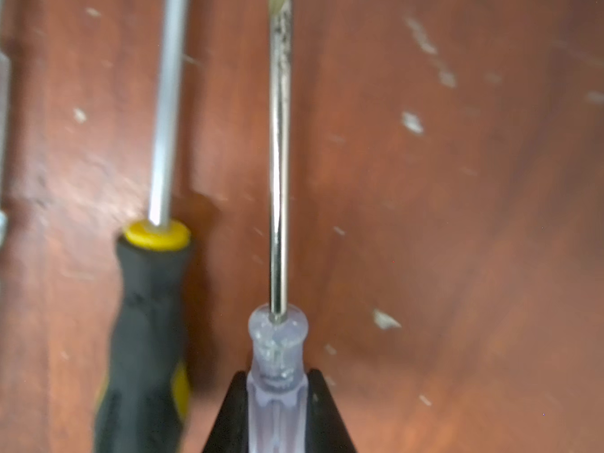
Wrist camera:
(1) What depth does the camera see the black-and-yellow screwdriver at? If something is missing from the image, reply 'missing'.
Solution: 7.1 cm
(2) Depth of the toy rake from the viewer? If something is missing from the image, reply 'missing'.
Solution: missing
(3) The spot at pixel column 413, row 397 — depth?
Solution: 11.0 cm
(4) Please tell me the depth of the spot at pixel column 183, row 210 as seen from the camera.
Solution: 7.7 cm
